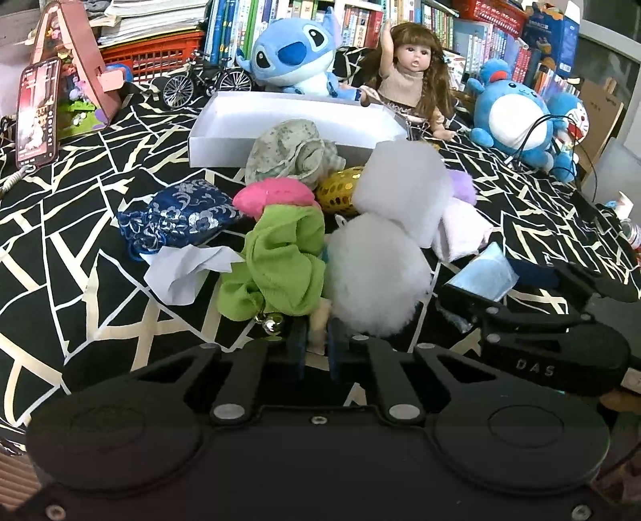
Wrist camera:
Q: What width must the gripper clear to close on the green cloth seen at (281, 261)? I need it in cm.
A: Close to 5.0 cm.
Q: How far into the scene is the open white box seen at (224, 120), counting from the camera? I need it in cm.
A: The open white box seen at (224, 120) sits about 40.6 cm away.
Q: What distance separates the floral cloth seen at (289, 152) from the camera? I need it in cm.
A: Looks like 24.4 cm.
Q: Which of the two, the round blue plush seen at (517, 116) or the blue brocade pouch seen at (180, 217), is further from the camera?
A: The round blue plush, it's more distant.
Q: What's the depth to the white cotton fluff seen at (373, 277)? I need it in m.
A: 0.172 m from the camera.
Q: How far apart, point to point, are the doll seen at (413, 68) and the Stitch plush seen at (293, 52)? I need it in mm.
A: It's about 242 mm.
